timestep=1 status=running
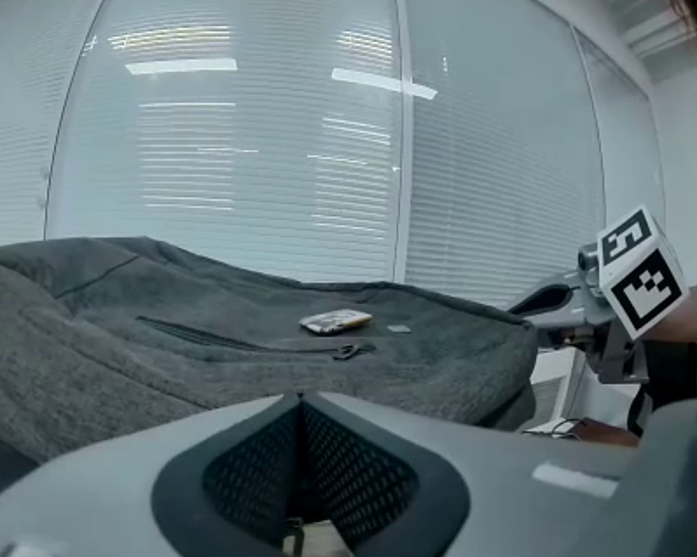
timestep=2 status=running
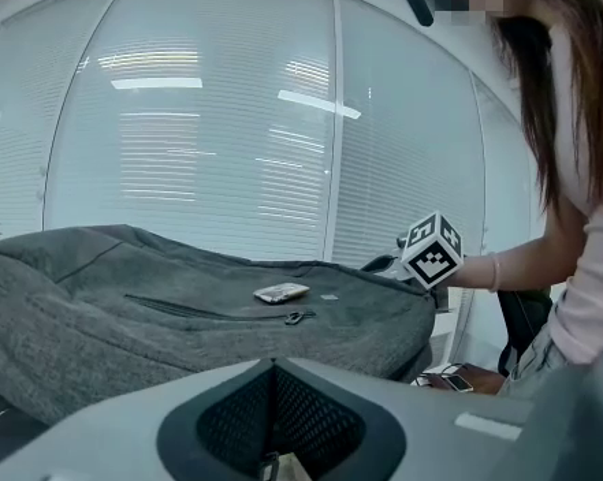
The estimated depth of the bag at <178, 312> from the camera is 13.5 centimeters.
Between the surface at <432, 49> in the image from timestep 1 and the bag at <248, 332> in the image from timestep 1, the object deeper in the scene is the surface at <432, 49> in the image from timestep 1.
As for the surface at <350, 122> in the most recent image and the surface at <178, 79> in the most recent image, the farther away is the surface at <350, 122> in the most recent image.
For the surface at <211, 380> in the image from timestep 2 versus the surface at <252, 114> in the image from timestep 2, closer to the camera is the surface at <211, 380> in the image from timestep 2.
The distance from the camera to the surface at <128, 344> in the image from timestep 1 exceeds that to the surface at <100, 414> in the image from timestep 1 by 4.1 centimeters.
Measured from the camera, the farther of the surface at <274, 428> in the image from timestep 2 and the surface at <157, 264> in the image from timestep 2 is the surface at <157, 264> in the image from timestep 2.
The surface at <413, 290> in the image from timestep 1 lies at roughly 37.8 centimeters from the camera.
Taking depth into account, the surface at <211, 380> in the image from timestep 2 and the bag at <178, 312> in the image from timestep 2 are 8.3 centimeters apart.
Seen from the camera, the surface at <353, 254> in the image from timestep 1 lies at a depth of 75.6 centimeters.
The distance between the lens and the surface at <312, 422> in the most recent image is 7.0 centimeters.
